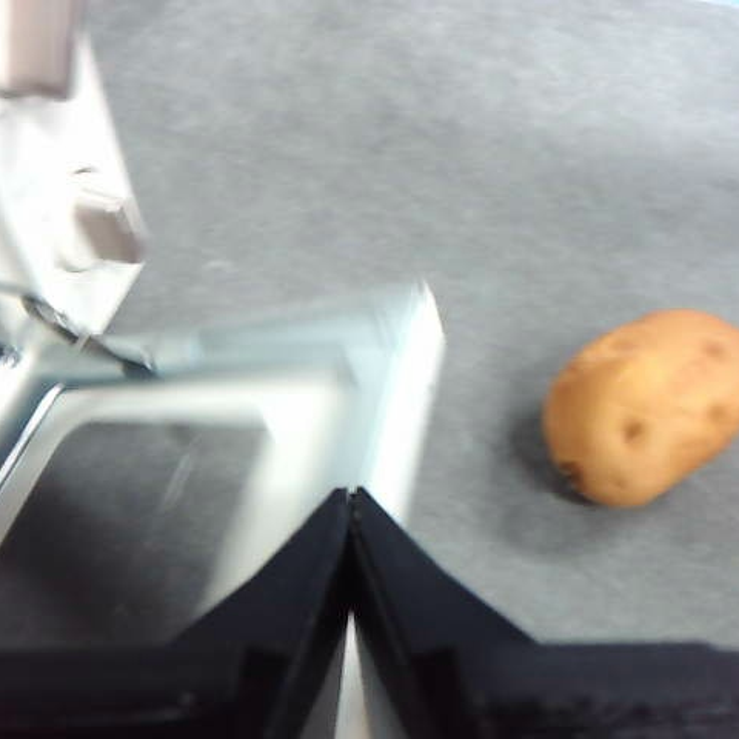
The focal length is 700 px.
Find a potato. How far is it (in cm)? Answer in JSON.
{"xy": [653, 399], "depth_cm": 25.0}
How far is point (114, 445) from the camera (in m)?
0.294
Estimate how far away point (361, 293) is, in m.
0.343
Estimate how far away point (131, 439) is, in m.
0.296
